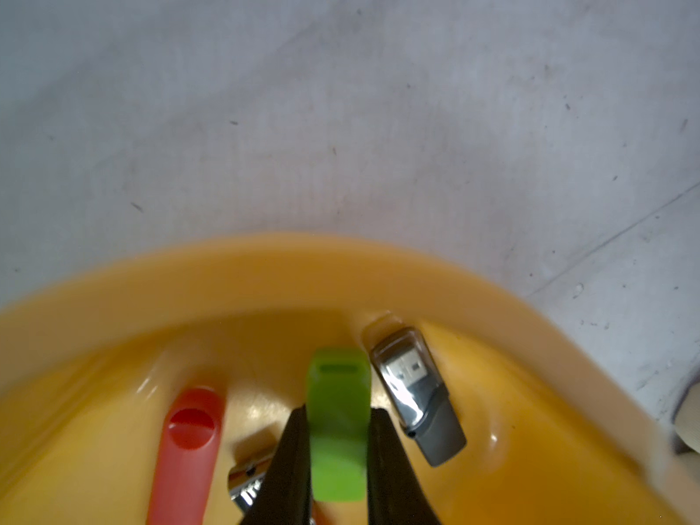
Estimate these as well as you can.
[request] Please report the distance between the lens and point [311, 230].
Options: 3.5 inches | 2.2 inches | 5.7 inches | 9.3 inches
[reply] 3.5 inches
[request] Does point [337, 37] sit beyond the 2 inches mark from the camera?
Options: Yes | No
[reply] Yes
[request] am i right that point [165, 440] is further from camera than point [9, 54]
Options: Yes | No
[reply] Yes
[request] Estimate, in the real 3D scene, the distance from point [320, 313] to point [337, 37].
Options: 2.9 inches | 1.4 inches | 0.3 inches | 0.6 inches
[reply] 2.9 inches
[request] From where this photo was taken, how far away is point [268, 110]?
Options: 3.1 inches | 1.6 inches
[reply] 3.1 inches
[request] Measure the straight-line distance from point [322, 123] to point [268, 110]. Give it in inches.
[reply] 0.6 inches.
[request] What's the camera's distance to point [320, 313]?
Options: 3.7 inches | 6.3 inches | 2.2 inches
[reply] 3.7 inches
